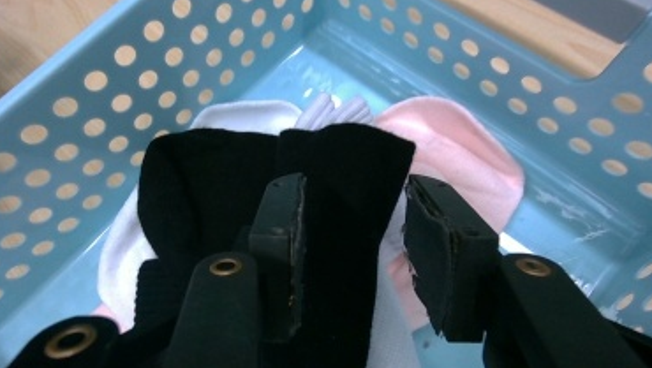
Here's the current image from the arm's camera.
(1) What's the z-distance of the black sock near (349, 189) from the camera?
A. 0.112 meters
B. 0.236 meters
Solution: A
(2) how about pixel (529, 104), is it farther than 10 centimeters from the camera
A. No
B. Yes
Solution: B
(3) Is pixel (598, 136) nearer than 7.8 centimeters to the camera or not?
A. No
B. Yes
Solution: A
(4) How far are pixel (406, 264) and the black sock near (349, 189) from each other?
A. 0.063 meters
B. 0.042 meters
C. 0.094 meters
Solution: A
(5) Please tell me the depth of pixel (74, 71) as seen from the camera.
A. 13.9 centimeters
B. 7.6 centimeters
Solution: A
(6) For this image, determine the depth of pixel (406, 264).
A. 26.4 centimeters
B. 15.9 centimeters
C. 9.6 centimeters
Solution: B
